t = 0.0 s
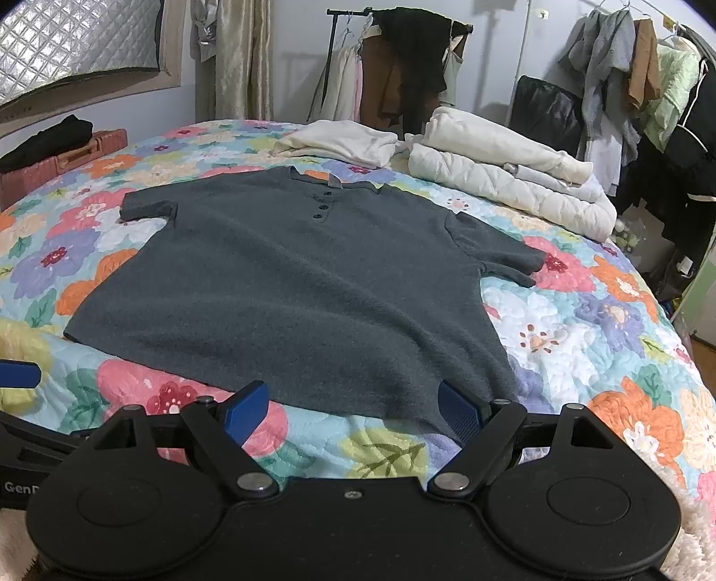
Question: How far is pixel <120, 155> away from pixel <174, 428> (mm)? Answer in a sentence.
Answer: Pixel <120, 155> and pixel <174, 428> sit about 949mm from each other.

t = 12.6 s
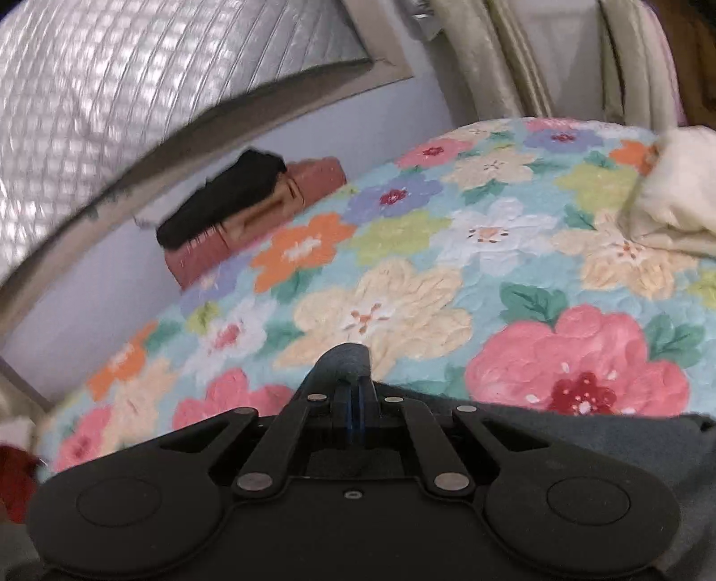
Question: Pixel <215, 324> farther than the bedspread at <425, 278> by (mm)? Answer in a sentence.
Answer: From the camera, pixel <215, 324> is more distant than the bedspread at <425, 278> by 94mm.

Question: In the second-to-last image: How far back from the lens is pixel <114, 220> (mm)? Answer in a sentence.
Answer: The z-distance from the camera to pixel <114, 220> is 407mm.

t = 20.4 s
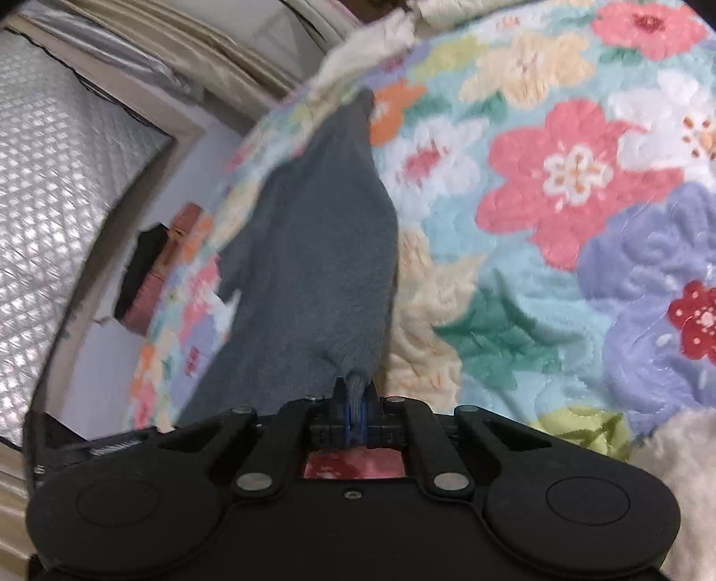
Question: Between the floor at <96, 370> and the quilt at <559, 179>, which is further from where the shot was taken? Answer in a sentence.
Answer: Of the quilt at <559, 179> and the floor at <96, 370>, the one sitting further away is the floor.

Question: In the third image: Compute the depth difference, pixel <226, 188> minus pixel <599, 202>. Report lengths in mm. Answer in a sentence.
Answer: The distance from the camera to pixel <226, 188> exceeds that to pixel <599, 202> by 703mm.

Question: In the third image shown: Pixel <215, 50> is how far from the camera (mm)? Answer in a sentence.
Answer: Pixel <215, 50> sits 1070mm from the camera.

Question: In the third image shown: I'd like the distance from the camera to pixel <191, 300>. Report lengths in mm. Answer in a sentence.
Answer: The range from the camera to pixel <191, 300> is 588mm.

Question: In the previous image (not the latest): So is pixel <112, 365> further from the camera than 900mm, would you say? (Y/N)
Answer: N

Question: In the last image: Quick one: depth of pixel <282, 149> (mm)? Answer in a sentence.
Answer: The photo places pixel <282, 149> at a depth of 653mm.

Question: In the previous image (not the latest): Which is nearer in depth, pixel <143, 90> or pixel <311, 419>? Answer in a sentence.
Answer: Weighing pixel <143, 90> against pixel <311, 419> for camera distance, the nearer is pixel <311, 419>.

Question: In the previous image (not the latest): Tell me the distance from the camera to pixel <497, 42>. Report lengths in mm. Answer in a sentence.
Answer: The camera's distance to pixel <497, 42> comes out to 735mm.

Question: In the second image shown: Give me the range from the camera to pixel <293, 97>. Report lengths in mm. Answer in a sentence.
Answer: Looking through the camera, pixel <293, 97> is about 798mm away.

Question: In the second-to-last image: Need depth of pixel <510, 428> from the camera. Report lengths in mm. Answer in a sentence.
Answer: The estimated depth of pixel <510, 428> from the camera is 74mm.

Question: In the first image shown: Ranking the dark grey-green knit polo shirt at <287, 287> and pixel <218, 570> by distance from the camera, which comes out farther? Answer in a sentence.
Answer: Between the dark grey-green knit polo shirt at <287, 287> and pixel <218, 570>, the more distant from the lens is the dark grey-green knit polo shirt at <287, 287>.

